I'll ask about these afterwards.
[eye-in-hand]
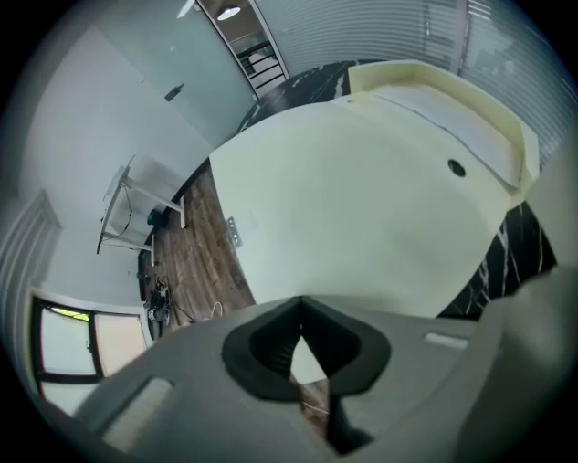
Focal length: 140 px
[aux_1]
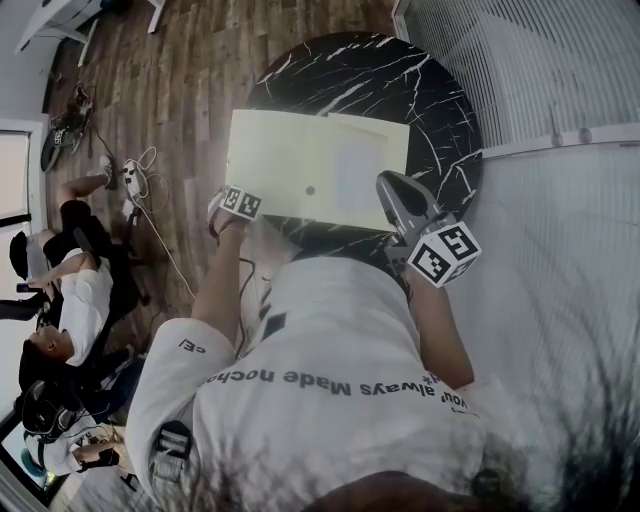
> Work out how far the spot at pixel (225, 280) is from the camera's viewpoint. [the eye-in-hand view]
1.09 meters
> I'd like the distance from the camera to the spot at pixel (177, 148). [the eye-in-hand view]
1.30 meters
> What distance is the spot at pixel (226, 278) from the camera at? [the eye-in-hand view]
1.09 meters
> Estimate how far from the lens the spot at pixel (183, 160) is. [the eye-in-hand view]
1.46 meters
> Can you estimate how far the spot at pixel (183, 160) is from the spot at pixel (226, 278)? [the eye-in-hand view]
1.63 meters
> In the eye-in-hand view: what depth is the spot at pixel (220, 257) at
1.17 meters
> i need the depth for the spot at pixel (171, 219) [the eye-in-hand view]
1.71 meters
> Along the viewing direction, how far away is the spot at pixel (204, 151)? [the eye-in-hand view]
1.55 meters
